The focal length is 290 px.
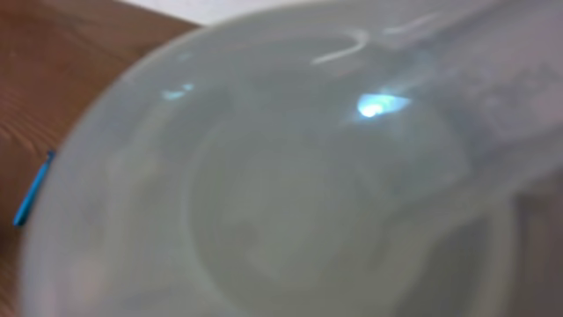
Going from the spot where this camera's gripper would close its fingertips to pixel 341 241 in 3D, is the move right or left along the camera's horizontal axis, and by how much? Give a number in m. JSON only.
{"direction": "right", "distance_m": 0.041}

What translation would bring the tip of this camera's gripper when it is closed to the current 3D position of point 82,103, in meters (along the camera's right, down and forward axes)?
(-0.341, -0.128, 0.396)

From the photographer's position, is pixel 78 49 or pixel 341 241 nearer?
pixel 341 241

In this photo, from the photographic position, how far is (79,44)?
0.56 m

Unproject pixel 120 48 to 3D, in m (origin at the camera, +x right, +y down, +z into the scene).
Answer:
(-0.303, -0.208, 0.543)

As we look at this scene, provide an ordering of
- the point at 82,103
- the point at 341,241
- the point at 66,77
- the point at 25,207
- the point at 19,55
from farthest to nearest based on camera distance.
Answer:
1. the point at 19,55
2. the point at 66,77
3. the point at 82,103
4. the point at 25,207
5. the point at 341,241

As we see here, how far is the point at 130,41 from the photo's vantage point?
55.0 centimetres

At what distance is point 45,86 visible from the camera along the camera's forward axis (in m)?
0.52

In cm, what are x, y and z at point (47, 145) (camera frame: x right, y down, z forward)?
(-37.3, -1.9, 45.6)

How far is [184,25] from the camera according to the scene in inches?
21.96

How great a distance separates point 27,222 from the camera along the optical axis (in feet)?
1.30

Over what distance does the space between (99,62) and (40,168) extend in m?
0.22

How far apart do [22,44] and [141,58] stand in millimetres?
270

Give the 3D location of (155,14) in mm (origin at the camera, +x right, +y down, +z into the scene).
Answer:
(-253, -292, 580)

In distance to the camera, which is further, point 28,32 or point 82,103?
point 28,32

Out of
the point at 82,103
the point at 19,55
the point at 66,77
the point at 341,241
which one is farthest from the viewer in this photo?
the point at 19,55

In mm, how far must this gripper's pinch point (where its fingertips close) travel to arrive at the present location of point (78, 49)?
650

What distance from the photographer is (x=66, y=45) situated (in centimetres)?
56.1

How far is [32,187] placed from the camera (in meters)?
0.41

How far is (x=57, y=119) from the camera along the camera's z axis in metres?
0.48

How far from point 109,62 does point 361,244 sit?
55.7cm

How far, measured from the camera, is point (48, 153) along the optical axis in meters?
0.45

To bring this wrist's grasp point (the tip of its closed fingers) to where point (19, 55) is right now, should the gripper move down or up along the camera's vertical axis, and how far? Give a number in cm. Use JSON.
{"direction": "up", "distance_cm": 23.4}

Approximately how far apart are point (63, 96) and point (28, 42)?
0.19m

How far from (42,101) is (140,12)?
0.837ft

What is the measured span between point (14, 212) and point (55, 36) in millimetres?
374
